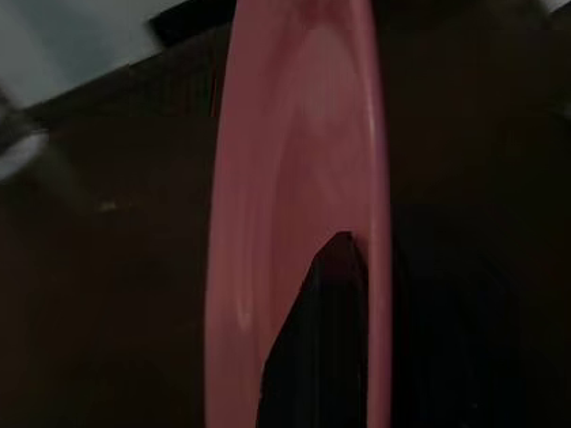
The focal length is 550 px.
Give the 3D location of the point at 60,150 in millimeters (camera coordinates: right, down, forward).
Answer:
(-190, -54, 468)

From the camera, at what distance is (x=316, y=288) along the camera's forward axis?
8.5 centimetres

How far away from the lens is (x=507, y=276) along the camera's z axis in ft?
0.664

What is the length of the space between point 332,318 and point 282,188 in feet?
0.368

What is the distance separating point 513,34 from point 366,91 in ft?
0.979

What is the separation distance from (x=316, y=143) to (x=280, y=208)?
0.142ft

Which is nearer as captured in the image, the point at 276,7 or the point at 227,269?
the point at 276,7

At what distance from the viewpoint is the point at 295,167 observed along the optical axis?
6.79 inches

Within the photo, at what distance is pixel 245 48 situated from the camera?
195 millimetres

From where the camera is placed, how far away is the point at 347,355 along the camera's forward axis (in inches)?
2.89

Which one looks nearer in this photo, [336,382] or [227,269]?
[336,382]

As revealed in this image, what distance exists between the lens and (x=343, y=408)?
6.8 centimetres

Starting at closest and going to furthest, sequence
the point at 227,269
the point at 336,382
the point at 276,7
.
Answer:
the point at 336,382 → the point at 276,7 → the point at 227,269

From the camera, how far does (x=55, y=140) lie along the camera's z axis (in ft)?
1.600

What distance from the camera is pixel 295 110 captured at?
166 mm

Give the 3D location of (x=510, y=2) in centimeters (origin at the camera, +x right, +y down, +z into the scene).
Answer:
(15.2, -14.4, 36.0)

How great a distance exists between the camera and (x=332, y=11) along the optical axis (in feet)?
0.411

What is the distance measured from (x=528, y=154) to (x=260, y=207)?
126mm

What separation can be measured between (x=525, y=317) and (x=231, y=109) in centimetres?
13.0

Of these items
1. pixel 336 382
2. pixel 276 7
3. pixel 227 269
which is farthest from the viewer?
pixel 227 269

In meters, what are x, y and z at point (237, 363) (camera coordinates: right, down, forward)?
(-0.018, 0.054, 0.206)

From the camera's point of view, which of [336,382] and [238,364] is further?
[238,364]
